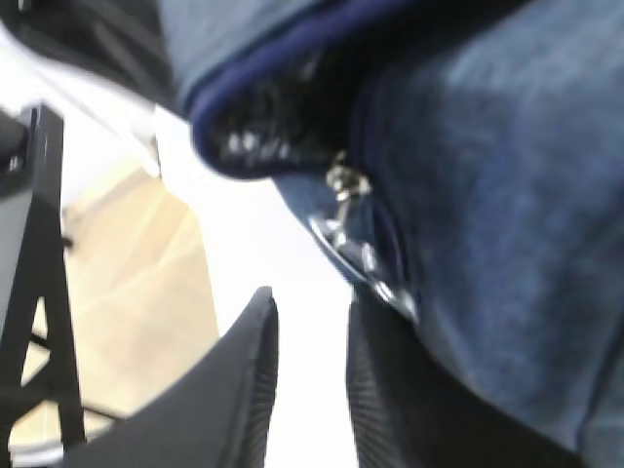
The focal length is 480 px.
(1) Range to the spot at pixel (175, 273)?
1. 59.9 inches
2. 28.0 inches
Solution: 1
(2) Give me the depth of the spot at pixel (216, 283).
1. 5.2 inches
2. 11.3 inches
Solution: 2
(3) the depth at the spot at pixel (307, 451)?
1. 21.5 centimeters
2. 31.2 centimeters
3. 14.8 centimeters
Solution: 1
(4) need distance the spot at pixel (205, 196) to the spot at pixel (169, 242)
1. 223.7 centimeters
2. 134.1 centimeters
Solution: 2
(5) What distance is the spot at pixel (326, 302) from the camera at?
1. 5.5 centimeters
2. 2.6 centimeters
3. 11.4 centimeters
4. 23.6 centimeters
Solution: 4
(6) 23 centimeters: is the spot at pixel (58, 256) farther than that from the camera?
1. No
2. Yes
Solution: 2
